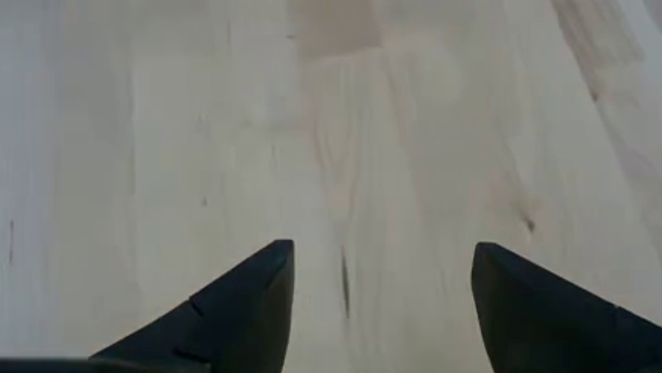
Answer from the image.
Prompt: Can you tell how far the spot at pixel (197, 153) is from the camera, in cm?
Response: That's 26.2 centimeters.

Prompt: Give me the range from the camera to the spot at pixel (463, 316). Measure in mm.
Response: About 217 millimeters.

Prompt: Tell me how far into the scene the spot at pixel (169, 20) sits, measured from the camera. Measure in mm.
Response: I'd estimate 295 millimeters.

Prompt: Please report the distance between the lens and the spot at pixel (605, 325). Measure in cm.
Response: About 6.6 centimeters.

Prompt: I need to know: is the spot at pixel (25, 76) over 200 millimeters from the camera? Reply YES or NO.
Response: YES

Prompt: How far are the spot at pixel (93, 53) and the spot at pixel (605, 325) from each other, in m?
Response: About 0.304 meters apart.

